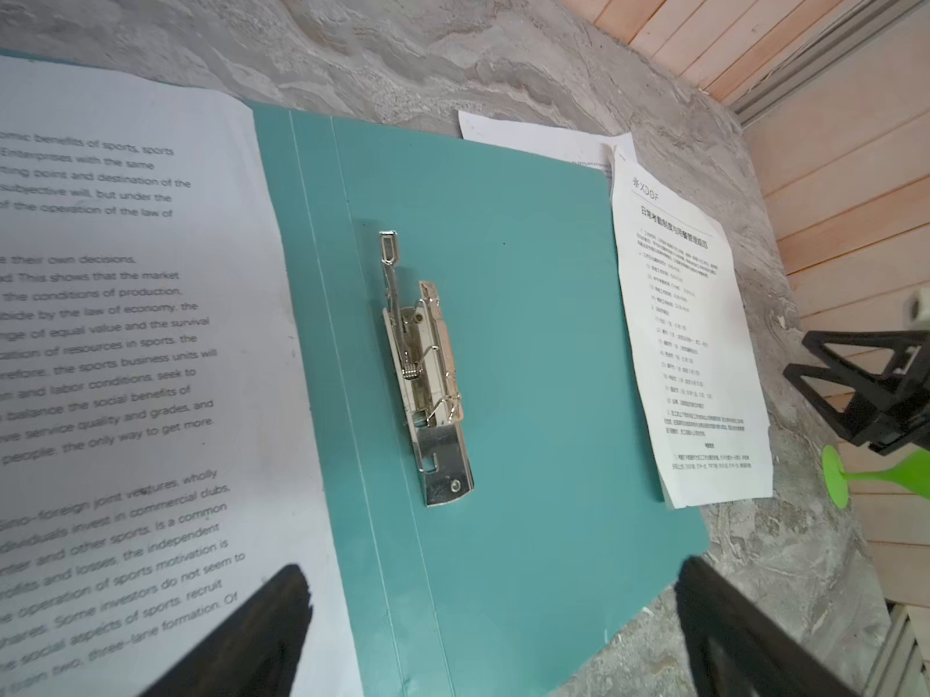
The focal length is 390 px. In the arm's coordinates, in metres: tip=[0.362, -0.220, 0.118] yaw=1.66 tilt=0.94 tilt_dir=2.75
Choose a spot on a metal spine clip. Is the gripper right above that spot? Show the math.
Metal spine clip: pixel (415, 325)
Where the gripper would land: (363, 544)
Error right in the image ≈ 0.013 m
Error up in the image ≈ 0.098 m
Image right, in the arm's axes = (cos(yaw), sin(yaw)) = (cos(1.66), sin(1.66)) = (-0.089, 0.996)
Image up, in the arm's axes = (-sin(yaw), cos(yaw)) = (-0.996, -0.089)
Move = error right × image right + error up × image up = 0.013 × (-0.089, 0.996) + 0.098 × (-0.996, -0.089) = (-0.099, 0.004) m
New position = tip + move = (0.362, -0.220) + (-0.099, 0.004) = (0.263, -0.216) m
Length of the move = √((-0.099)² + 0.004²) = 0.099 m
Lined up (within 0.02 m)? 0.099 ≥ 0.02, so no
